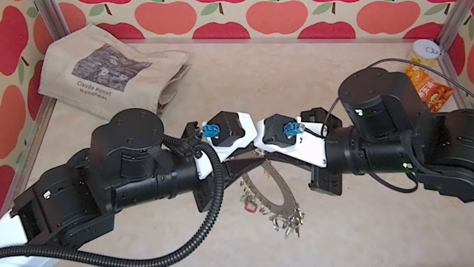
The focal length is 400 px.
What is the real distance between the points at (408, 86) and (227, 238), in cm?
60.5
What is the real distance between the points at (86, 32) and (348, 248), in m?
0.929
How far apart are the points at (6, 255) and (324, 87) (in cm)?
89.4
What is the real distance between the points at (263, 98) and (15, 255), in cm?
78.6
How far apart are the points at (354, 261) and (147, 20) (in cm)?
86.5
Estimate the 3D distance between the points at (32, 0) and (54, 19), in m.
0.089
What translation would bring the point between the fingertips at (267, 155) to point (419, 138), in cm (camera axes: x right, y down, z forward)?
13.7, -4.9, -16.9
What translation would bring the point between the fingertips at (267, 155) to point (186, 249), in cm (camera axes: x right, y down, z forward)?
-9.1, 4.4, -21.1
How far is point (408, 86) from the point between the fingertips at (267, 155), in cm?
23.8
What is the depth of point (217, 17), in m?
1.208
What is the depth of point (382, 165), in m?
0.441
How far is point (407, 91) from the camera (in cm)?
38.7
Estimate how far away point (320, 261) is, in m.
0.825
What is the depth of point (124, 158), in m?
0.401
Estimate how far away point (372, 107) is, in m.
0.393
